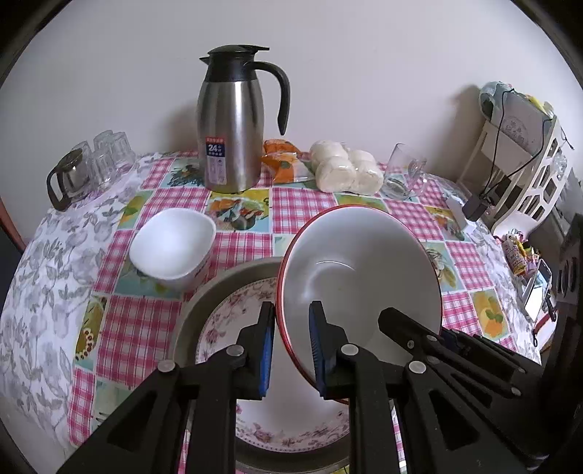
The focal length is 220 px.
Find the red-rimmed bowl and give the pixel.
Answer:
(359, 276)

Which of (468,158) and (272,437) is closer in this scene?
(272,437)

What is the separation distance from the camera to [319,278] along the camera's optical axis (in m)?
0.164

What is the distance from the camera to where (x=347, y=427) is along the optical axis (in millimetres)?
148

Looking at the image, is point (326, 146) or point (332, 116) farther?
point (332, 116)

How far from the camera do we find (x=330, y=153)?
0.414 metres

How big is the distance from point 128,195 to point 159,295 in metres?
0.273

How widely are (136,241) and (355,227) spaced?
262 mm

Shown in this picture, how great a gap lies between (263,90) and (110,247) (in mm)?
464

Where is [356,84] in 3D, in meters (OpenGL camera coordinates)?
(0.163, 0.410, -0.424)

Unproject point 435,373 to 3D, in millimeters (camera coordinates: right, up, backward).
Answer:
(55, -46, -62)

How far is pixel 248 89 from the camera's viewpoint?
285 millimetres

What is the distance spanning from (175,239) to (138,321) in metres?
0.132

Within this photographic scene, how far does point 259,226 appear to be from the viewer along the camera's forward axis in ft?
1.193

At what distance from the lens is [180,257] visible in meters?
0.304

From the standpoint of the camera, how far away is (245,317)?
0.229 meters

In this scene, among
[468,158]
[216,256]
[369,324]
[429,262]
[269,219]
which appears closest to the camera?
[429,262]

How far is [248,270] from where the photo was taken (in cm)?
23.8
